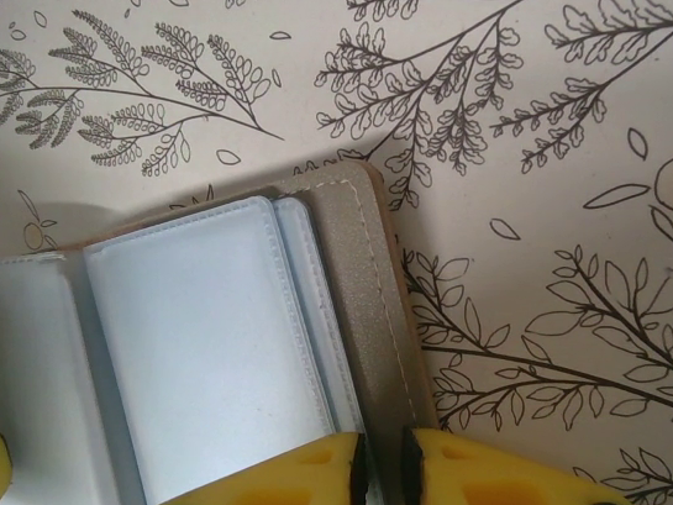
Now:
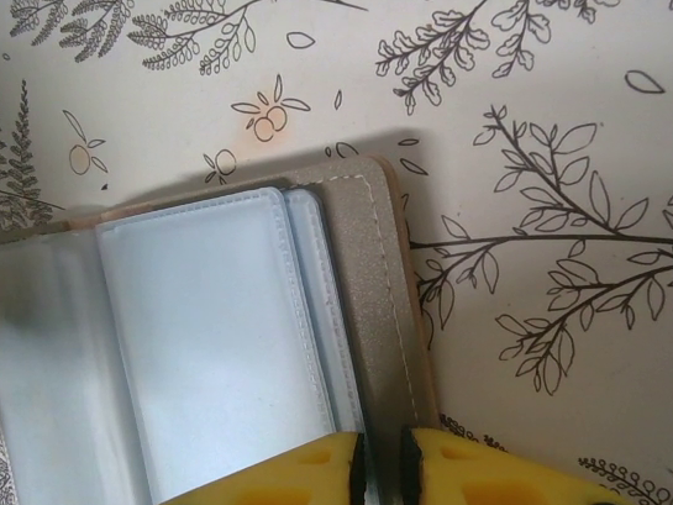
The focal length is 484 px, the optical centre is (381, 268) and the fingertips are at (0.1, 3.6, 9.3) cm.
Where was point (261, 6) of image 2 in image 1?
[195, 124]
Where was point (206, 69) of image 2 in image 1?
[148, 171]
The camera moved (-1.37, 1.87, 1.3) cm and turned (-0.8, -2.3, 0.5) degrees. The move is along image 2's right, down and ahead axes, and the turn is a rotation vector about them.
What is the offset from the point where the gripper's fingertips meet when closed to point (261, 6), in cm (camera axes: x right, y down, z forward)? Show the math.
Match in image 1: (195, 124)
Lens distortion: small
With the camera's turn undone = (195, 124) rotated by (0.8, 2.3, -0.5) degrees = (215, 120)
Disparity in y = 120 − 6 = 114 px
Pixels from centre = 120 − 268 = -148 px
Depth = (focal length × move down − pixels from centre × move ahead) ÷ disparity = (484 × 1.87 − (-148) × 1.3) ÷ 114 = (905.08 − (-192.4)) ÷ 114 = 1097.48 ÷ 114 = 9.6 cm
Right of the camera = (x − centre x) × depth ÷ focal length = (261 − 381) × 9.6 ÷ 484 = -2.4 cm
Down from the camera = (y − centre y) × depth ÷ focal length = (6 − 268) × 9.6 ÷ 484 = -5.2 cm
Offset = (right, down, depth) − fingertips = (-2.4, -5.2, 9.6) − (0.1, 3.6, 9.3) = (-2.5, -8.8, 0.3) cm
Between the fingers? no
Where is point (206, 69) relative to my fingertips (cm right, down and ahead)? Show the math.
Match in image 1: (148, 171)
Lens distortion: small
With the camera's turn undone = (148, 171) rotated by (0.8, 2.3, -0.5) degrees = (170, 168)
Disparity in y = 168 − 69 = 99 px
Pixels from centre = 168 − 268 = -100 px
Depth = (focal length × move down − pixels from centre × move ahead) ÷ disparity = (484 × 1.87 − (-100) × 1.3) ÷ 99 = (905.08 − (-130)) ÷ 99 = 1035.08 ÷ 99 = 10.5 cm
Right of the camera = (x − centre x) × depth ÷ focal length = (206 − 381) × 10.5 ÷ 484 = -3.8 cm
Down from the camera = (y − centre y) × depth ÷ focal length = (69 − 268) × 10.5 ÷ 484 = -4.3 cm
Offset = (right, down, depth) − fingertips = (-3.8, -4.3, 10.5) − (0.1, 3.6, 9.3) = (-3.9, -7.9, 1.2) cm
Between the fingers? no
